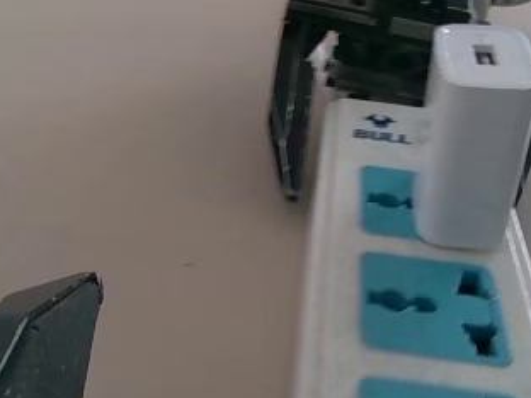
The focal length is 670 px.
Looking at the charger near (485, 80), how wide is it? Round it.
0.02 m
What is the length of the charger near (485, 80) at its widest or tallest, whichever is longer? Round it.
0.06 m
